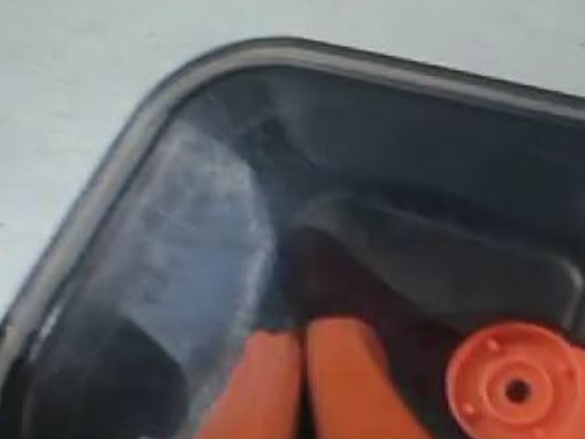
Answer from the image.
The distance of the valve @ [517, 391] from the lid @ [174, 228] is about ten centimetres.
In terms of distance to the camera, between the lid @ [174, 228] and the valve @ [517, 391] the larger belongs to the lid.
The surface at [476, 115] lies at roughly twenty-four centimetres from the camera.
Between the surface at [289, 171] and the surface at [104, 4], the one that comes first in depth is the surface at [289, 171].
